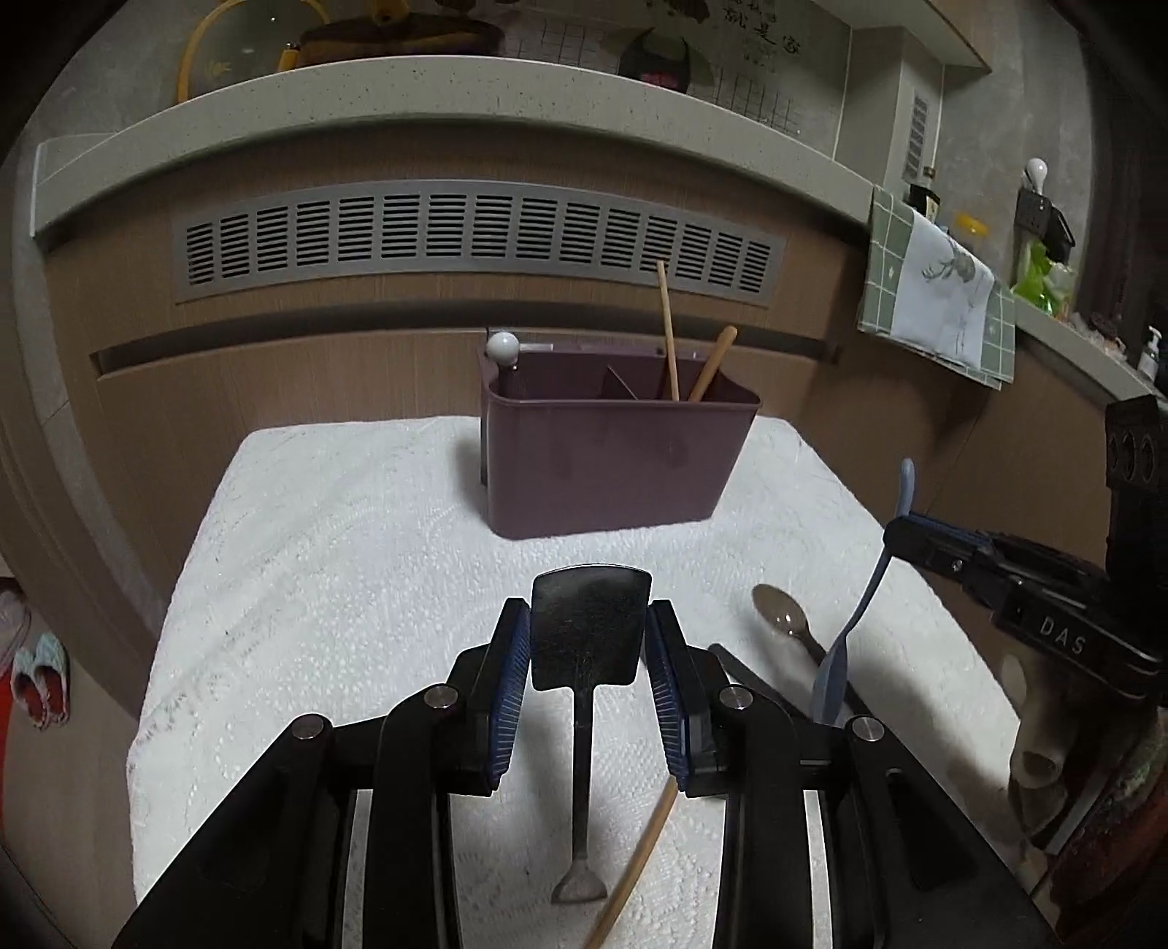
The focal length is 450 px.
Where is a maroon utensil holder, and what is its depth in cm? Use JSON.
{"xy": [574, 459], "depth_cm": 27.2}
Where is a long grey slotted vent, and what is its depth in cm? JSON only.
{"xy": [407, 225], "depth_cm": 29.3}
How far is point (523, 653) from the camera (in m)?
0.110
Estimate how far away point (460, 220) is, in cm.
30.4
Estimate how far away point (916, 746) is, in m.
0.198
